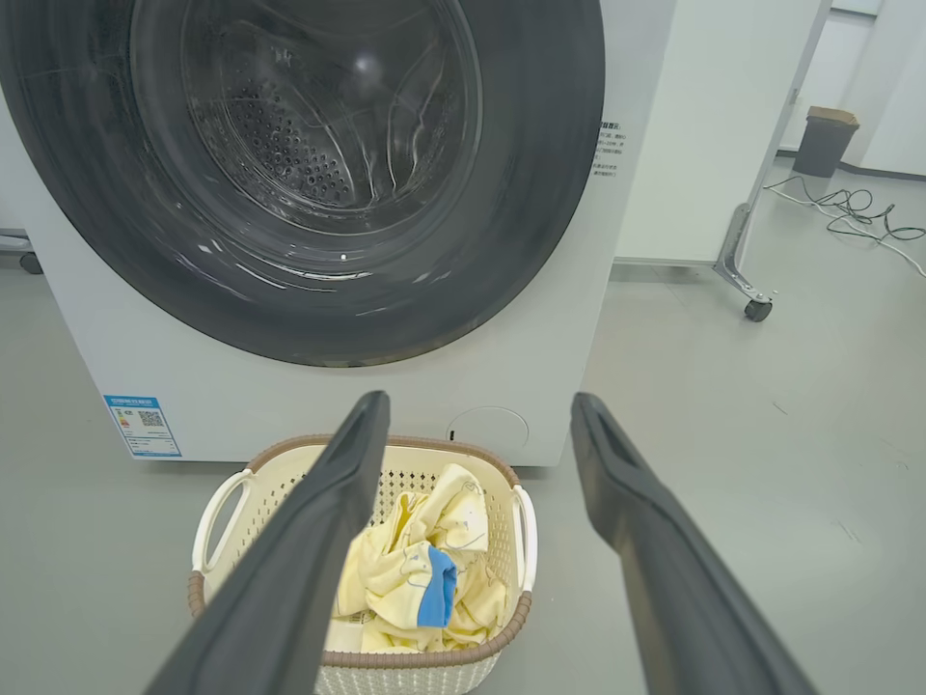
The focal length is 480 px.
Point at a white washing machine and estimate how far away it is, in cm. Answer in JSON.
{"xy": [317, 177], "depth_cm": 47.4}
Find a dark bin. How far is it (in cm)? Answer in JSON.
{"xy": [831, 128], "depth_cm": 266.2}
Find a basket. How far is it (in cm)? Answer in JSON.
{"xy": [450, 664], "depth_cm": 34.9}
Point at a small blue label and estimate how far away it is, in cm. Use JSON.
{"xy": [137, 413], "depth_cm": 56.8}
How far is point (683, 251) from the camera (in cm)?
122.9
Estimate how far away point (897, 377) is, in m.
0.978
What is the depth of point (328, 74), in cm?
42.2
